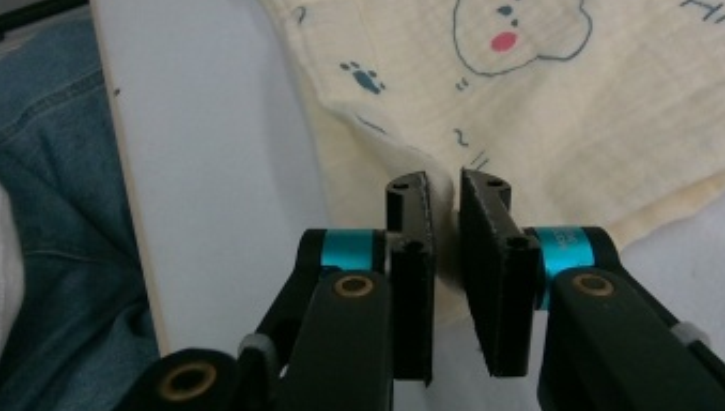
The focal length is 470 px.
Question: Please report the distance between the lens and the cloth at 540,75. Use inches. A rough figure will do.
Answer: 6 in or so.

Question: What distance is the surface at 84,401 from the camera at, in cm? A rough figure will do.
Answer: Around 22 cm.

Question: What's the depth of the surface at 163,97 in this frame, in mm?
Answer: About 179 mm from the camera.

